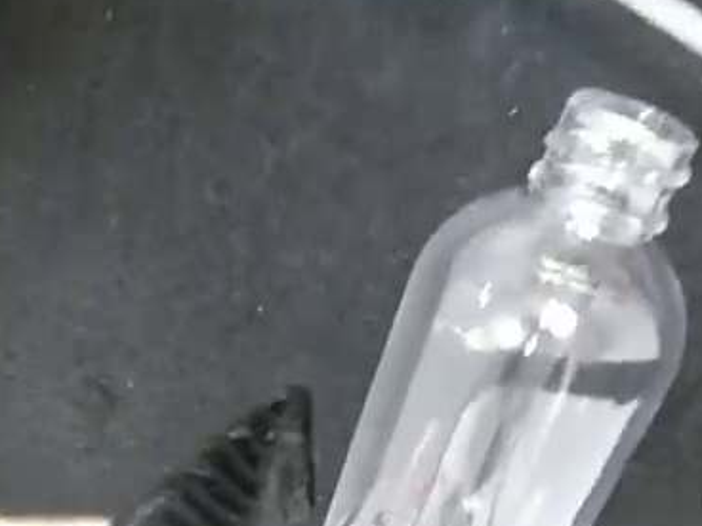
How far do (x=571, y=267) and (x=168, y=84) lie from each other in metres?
0.068

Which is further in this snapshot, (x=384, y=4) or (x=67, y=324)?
(x=67, y=324)

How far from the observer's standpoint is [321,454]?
0.543ft

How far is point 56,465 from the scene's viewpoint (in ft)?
0.563

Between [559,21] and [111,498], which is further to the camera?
[111,498]

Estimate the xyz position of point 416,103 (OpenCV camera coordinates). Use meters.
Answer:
(0.010, -0.025, 0.134)

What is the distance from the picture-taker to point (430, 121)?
0.444ft

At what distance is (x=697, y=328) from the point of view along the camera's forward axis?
146 millimetres

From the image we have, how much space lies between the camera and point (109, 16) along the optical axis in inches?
5.26

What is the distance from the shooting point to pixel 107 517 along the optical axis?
17.6cm

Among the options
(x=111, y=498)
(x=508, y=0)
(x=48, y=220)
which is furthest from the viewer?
(x=111, y=498)

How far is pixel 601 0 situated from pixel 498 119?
0.022 m

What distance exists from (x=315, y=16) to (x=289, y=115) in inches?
0.62

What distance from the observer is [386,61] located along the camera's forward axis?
13.2 centimetres

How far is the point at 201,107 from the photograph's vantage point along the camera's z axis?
13.8 centimetres

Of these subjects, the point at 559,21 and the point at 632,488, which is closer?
the point at 559,21

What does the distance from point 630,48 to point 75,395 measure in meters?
0.114

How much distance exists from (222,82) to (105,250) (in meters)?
0.037

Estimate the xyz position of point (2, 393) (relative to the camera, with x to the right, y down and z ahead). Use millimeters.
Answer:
(-65, 24, 165)

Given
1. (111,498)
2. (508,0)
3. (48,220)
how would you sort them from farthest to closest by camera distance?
1. (111,498)
2. (48,220)
3. (508,0)

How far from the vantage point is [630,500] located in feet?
0.532

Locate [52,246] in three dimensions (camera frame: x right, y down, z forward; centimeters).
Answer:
(-5.1, -0.3, 15.1)
